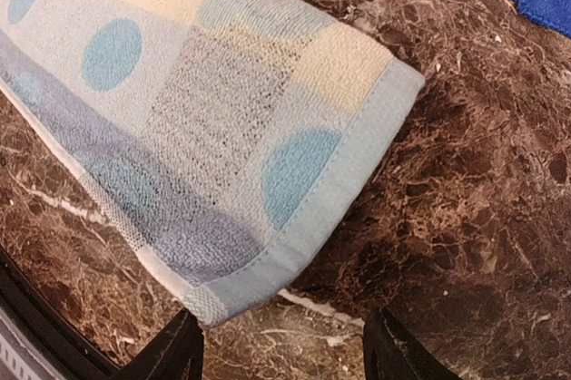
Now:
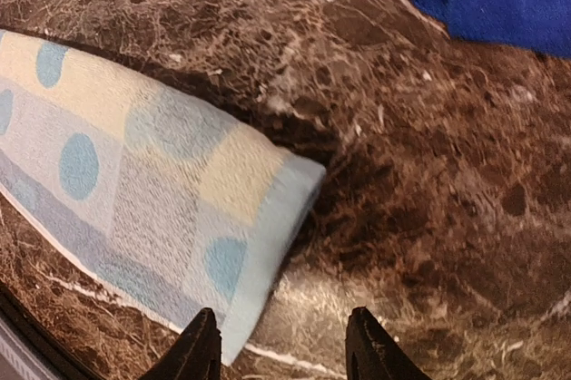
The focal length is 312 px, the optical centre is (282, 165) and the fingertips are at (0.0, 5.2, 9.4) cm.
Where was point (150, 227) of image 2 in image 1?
[203, 120]
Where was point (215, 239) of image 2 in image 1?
[293, 133]
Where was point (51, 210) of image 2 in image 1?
[56, 106]
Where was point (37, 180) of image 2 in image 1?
[49, 71]
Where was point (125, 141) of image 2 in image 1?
[197, 21]
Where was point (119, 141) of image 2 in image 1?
[182, 24]
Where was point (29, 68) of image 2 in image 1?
out of view
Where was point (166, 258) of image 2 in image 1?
[211, 160]
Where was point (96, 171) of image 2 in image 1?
[136, 59]
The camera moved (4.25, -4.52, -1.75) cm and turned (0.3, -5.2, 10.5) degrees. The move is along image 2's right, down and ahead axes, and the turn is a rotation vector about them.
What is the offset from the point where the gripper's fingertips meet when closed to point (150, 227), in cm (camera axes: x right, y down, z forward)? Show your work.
Match in image 1: (203, 120)
Lens distortion: large, but it has little effect on this depth
With the camera's turn undone = (203, 120) rotated by (-0.3, 5.2, -10.5) degrees = (226, 135)
Disparity in y = 135 − 227 = -92 px
Pixels from centre = 135 − 165 = -30 px
Depth = (focal length × move down − pixels from centre × move ahead) ÷ disparity = (312 × (-4.52) − (-30) × (-1.75)) ÷ (-92) = (-1410.24 − 52.5) ÷ (-92) = -1462.74 ÷ (-92) = 15.9 cm
Right of the camera ≈ -7.3 cm
Down from the camera ≈ 3.4 cm
Offset = (right, down, depth) − fingertips = (-7.3, 3.4, 15.9) − (0.0, 5.2, 9.4) = (-7.3, -1.8, 6.5) cm
Between the fingers? no
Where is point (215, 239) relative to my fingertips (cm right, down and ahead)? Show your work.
Match in image 1: (293, 133)
Lens distortion: small
With the camera's turn undone = (293, 133) rotated by (-0.3, 5.2, -10.5) degrees = (315, 130)
Disparity in y = 130 − 239 = -109 px
Pixels from centre = 130 − 165 = -35 px
Depth = (focal length × move down − pixels from centre × move ahead) ÷ disparity = (312 × (-4.52) − (-35) × (-1.75)) ÷ (-109) = (-1410.24 − 61.25) ÷ (-109) = -1471.49 ÷ (-109) = 13.5 cm
Right of the camera = (x − centre x) × depth ÷ focal length = (215 − 282) × 13.5 ÷ 312 = -2.9 cm
Down from the camera = (y − centre y) × depth ÷ focal length = (239 − 165) × 13.5 ÷ 312 = 3.2 cm
Offset = (right, down, depth) − fingertips = (-2.9, 3.2, 13.5) − (0.0, 5.2, 9.4) = (-2.9, -2.0, 4.1) cm
Between the fingers? no
